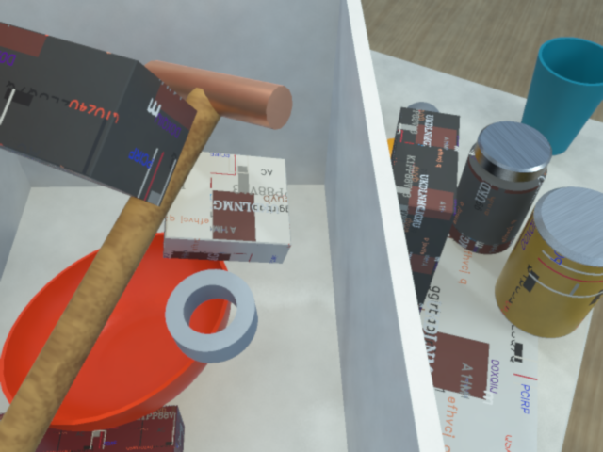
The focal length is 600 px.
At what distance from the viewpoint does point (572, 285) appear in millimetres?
428

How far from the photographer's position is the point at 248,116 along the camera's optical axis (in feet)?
1.199

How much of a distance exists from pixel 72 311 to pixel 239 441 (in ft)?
0.525

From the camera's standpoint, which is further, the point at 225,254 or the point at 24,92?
the point at 225,254

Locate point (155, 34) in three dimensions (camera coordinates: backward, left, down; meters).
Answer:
(-0.451, 0.110, -0.144)

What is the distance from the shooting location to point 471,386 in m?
0.463

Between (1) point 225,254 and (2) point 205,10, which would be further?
(2) point 205,10

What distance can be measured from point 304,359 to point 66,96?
26.7 cm

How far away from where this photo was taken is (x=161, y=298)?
0.464 meters

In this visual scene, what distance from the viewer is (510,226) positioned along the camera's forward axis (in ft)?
1.661

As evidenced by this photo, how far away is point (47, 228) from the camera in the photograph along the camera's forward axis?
54.4cm

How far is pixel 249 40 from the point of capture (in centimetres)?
45.8

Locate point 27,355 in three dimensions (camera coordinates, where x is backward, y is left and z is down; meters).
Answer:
(-0.421, 0.192, 0.091)

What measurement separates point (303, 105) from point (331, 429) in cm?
26.2

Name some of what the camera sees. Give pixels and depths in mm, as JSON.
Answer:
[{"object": "jar", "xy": [498, 185], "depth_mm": 471}, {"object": "box", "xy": [89, 113], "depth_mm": 301}, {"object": "hammer", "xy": [131, 246], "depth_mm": 356}]

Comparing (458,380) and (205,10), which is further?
(458,380)

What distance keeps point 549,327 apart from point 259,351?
23.0 centimetres

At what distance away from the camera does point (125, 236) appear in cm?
35.6
